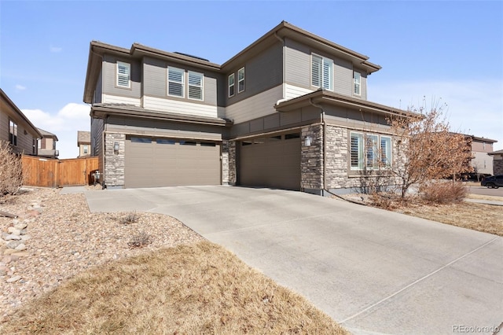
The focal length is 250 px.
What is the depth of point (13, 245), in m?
4.80
